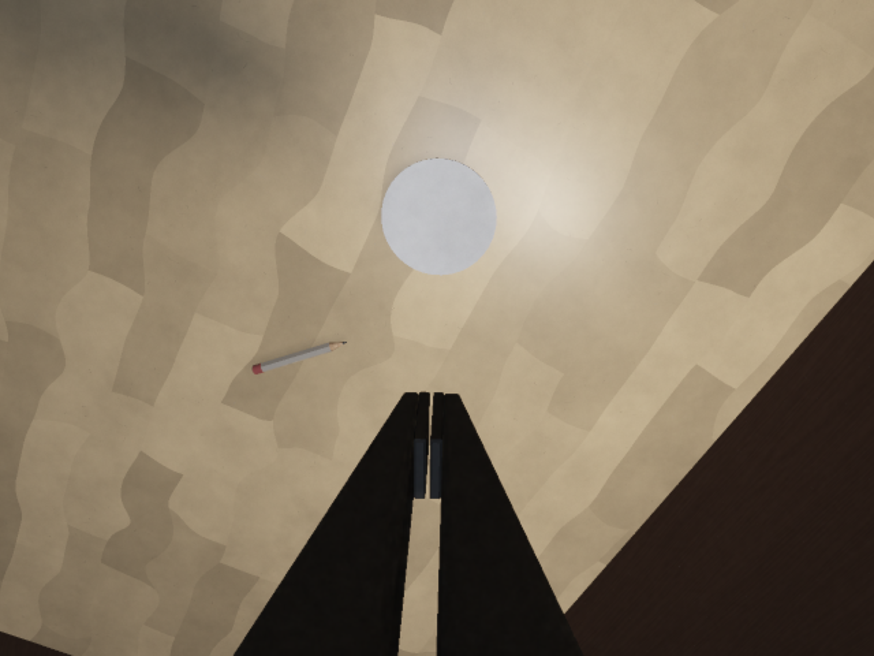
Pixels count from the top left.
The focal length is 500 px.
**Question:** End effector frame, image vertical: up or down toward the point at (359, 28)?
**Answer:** Shift up, then it points at the point at (359, 28).

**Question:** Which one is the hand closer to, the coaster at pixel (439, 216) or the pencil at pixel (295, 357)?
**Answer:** The nearer one: the coaster.

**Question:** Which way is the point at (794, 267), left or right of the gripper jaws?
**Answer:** Right, as far as I can tell.

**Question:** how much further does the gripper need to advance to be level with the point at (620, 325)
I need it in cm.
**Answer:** Around 28.5 centimeters to go.

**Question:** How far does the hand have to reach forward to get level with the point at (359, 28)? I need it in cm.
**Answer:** Around 29.5 centimeters forward.

